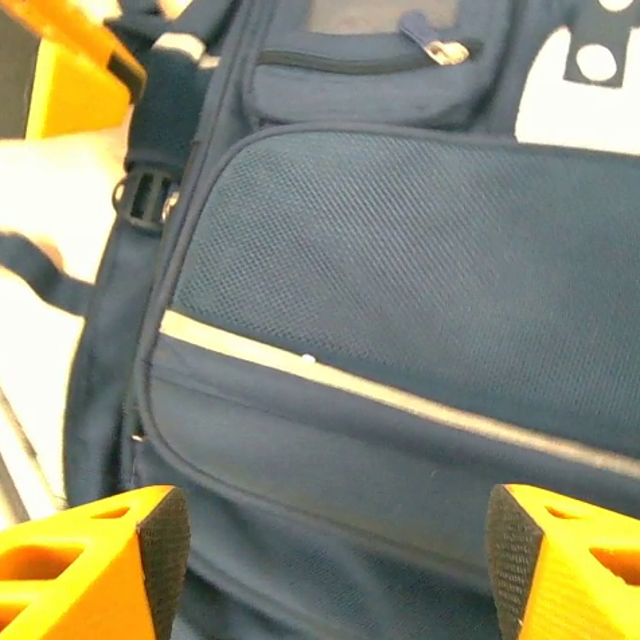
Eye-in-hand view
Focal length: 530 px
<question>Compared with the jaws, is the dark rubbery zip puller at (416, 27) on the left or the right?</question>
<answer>Going by the photo, right.</answer>
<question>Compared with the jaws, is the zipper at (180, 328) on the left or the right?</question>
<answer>Going by the photo, left.</answer>
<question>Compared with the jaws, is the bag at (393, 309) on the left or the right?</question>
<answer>Going by the photo, right.</answer>
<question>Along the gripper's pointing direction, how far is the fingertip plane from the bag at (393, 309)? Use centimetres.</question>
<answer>Approx. 10.7 centimetres.</answer>
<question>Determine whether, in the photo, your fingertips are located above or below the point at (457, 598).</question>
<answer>In the photo, the fingertips are above the point at (457, 598).</answer>
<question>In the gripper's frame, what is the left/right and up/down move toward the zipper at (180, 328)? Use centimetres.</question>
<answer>Shift 6.1 centimetres left and 2.2 centimetres down.</answer>
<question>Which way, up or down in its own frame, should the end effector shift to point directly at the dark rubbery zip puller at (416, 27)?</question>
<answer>You'd move up.</answer>
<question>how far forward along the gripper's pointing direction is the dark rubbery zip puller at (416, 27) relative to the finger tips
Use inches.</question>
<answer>About 8.7 inches along the axis.</answer>
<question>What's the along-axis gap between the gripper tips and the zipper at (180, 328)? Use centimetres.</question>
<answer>The zipper at (180, 328) is 11.1 centimetres ahead.</answer>
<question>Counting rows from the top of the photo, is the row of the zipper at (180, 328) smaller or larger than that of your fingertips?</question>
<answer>The row number is smaller for the zipper at (180, 328).</answer>
